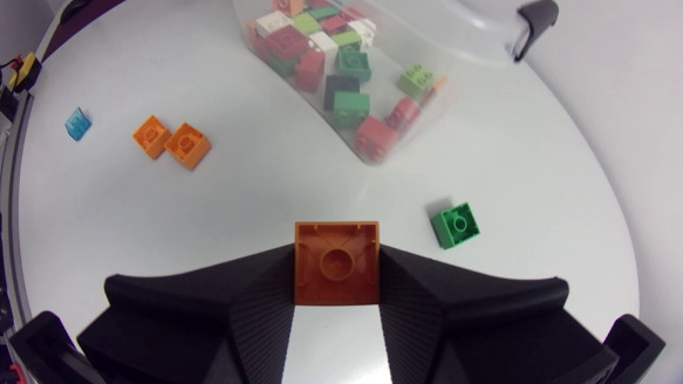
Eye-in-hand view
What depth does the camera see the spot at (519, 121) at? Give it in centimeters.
29.7 centimeters

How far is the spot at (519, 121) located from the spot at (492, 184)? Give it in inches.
5.0 inches

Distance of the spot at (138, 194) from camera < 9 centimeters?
No

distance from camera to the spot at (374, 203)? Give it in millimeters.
231 millimeters

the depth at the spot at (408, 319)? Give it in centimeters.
6.9 centimeters

